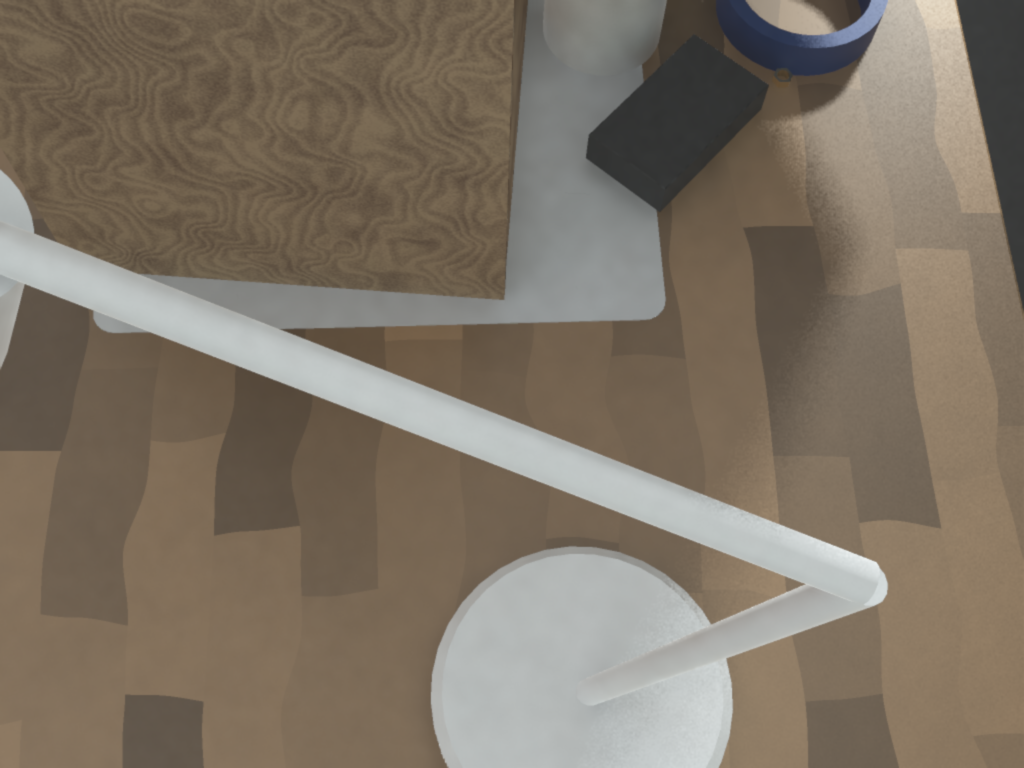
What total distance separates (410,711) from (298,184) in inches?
9.49

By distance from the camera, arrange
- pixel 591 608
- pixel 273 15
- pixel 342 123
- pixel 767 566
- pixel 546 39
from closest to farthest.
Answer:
pixel 767 566
pixel 273 15
pixel 342 123
pixel 591 608
pixel 546 39

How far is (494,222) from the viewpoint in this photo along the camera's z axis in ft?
1.905

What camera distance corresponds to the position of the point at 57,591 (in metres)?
0.581

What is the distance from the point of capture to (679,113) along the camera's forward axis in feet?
2.203

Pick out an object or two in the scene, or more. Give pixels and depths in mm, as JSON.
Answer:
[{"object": "box", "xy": [676, 122], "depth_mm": 669}]

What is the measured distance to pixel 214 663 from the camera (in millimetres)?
569

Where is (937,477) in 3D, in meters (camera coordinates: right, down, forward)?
(0.208, 0.046, 0.614)

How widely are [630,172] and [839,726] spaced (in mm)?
296

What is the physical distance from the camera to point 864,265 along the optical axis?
662 millimetres

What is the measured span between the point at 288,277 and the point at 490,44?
21.7 cm

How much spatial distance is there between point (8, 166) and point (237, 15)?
27.4cm

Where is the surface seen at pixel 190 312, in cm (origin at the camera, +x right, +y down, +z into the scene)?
(-7.7, -1.7, 29.9)

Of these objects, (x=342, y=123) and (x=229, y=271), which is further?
(x=229, y=271)

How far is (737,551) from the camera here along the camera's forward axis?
321mm

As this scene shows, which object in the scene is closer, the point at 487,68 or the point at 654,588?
the point at 487,68

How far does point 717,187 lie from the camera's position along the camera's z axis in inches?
26.80

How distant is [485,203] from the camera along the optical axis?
1.859 feet
